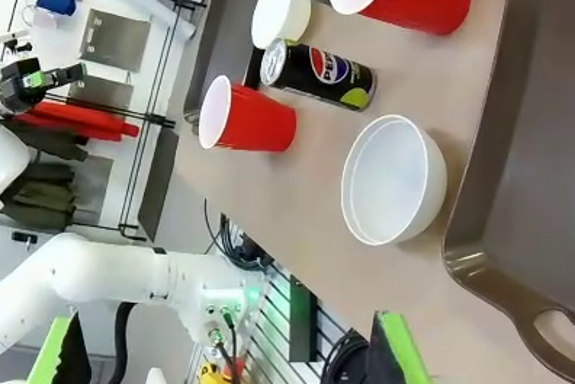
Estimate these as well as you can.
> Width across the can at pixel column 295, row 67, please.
0.048 m.
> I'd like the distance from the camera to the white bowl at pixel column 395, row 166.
0.486 m.
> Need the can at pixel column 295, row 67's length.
0.124 m.
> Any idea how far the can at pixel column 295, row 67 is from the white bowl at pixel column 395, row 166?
0.137 m.
